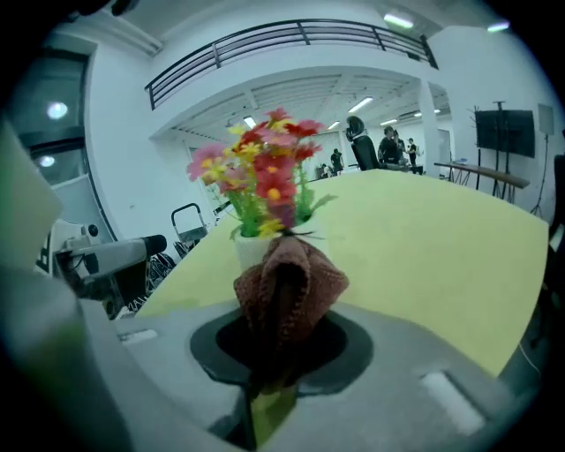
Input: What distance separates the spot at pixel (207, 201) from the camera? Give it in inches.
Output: Roughly 132.9 in from the viewpoint.
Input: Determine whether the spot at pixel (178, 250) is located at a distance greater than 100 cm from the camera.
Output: yes
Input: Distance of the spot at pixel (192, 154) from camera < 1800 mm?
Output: no
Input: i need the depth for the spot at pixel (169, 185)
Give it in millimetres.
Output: The spot at pixel (169, 185) sits about 2162 mm away.
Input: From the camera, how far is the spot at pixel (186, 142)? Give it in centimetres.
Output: It's 269.4 cm away.
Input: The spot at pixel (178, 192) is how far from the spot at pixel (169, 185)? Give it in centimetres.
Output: I'd say 27.7 cm.
